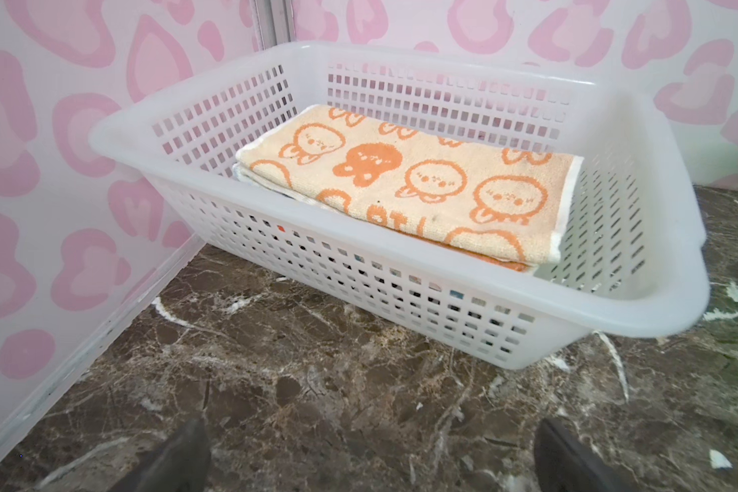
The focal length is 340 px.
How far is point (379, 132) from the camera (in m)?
0.323
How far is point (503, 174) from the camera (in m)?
0.267
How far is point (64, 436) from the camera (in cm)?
19.1
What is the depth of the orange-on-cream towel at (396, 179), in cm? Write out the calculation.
Real span ≈ 25.9 cm
Opposite edges: (242, 148), (568, 214)
Apparent span = sqrt((568 - 242)^2 + (214 - 148)^2) = 333 px
Distance = focal length * real span / apparent span = 340 * 25.9 / 333 = 26.4 cm
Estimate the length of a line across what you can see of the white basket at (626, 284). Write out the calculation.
Real span ≈ 34.1 cm
Opposite edges: (101, 123), (702, 260)
Apparent span = sqrt((702 - 101)^2 + (260 - 123)^2) = 616 px
